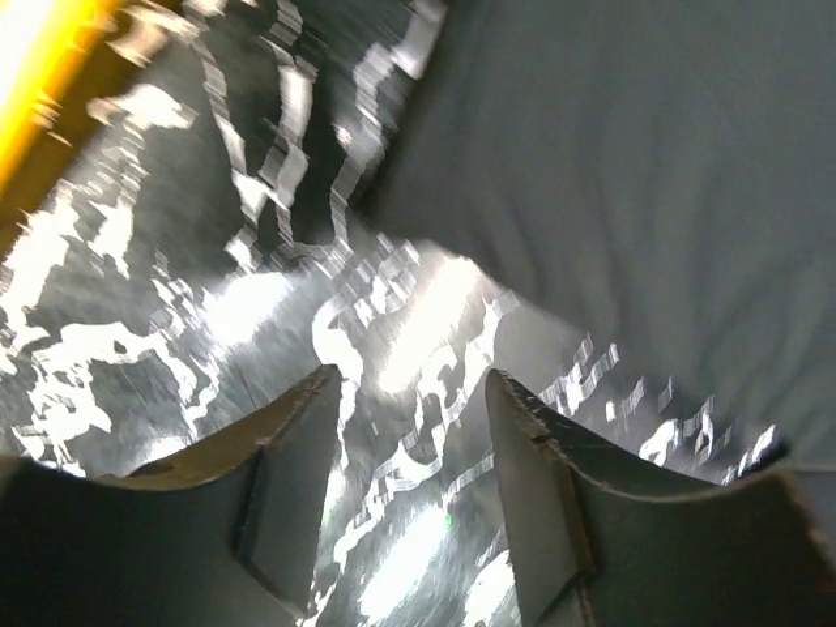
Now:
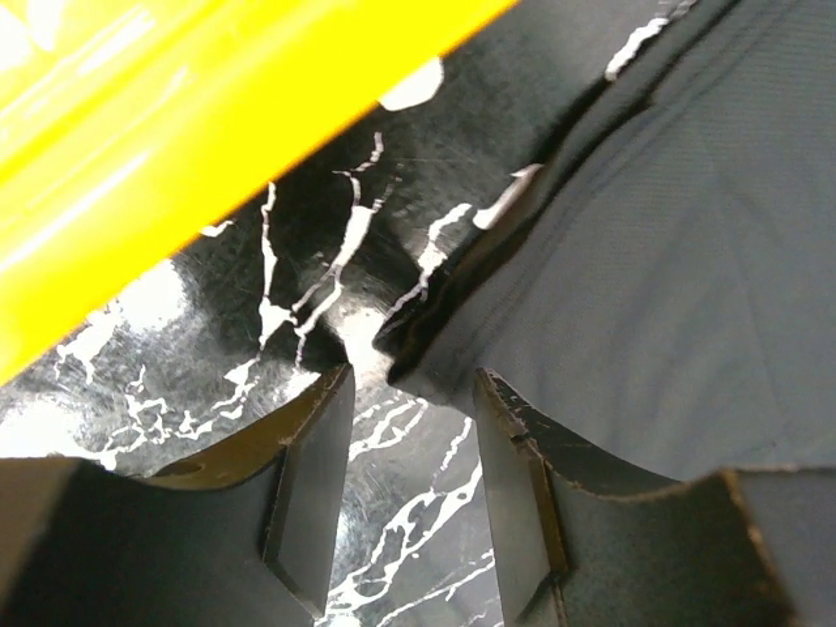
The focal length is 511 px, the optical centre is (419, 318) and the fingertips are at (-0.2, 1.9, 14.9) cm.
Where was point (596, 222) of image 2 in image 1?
[515, 38]
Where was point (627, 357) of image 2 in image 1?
[600, 180]
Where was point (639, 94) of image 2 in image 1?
out of view
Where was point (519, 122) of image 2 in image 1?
out of view
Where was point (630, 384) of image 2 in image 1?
[615, 212]
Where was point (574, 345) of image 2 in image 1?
[539, 174]
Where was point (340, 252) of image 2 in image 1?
[282, 113]
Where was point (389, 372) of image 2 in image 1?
[366, 224]
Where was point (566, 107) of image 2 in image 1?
out of view
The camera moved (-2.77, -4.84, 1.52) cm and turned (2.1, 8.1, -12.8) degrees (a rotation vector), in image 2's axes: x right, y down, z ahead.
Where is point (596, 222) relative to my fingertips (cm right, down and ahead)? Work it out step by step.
Same point in image 1: (515, 38)
Lens distortion: small
Without the rotation = (515, 38) rotated by (-2.1, -8.1, 12.8) degrees = (496, 87)
Disparity in y = 87 - 222 = -135 px
Pixels from centre = 87 - 318 = -231 px
Depth = (focal length * move down - pixels from centre * move ahead) / disparity = (511 * (-4.84) - (-231) * 1.52) / (-135) = (-2473.24 - (-351.12)) / (-135) = -2122.12 / (-135) = 15.7 cm
Right of the camera = (x - centre x) * depth / focal length = (596 - 419) * 15.7 / 511 = 5.4 cm
Down from the camera = (y - centre y) * depth / focal length = (222 - 318) * 15.7 / 511 = -2.9 cm
Offset = (right, down, depth) - fingertips = (5.4, -2.9, 15.7) - (-0.2, 1.9, 14.9) = (5.6, -4.8, 0.8) cm
Would the fingertips close on that exact spot? no
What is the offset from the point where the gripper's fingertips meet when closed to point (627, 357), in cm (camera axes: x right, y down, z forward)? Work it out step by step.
Same point in image 1: (600, 180)
Lens distortion: small
Without the rotation = (600, 180) rotated by (-2.1, -8.1, 12.8) degrees = (544, 239)
Disparity in y = 239 - 357 = -118 px
Pixels from centre = 239 - 318 = -79 px
Depth = (focal length * move down - pixels from centre * move ahead) / disparity = (511 * (-4.84) - (-79) * 1.52) / (-118) = (-2473.24 - (-120.08)) / (-118) = -2353.16 / (-118) = 19.9 cm
Right of the camera = (x - centre x) * depth / focal length = (627 - 419) * 19.9 / 511 = 8.1 cm
Down from the camera = (y - centre y) * depth / focal length = (357 - 318) * 19.9 / 511 = 1.5 cm
Offset = (right, down, depth) - fingertips = (8.1, 1.5, 19.9) - (-0.2, 1.9, 14.9) = (8.3, -0.4, 5.0) cm
Would the fingertips close on that exact spot? no
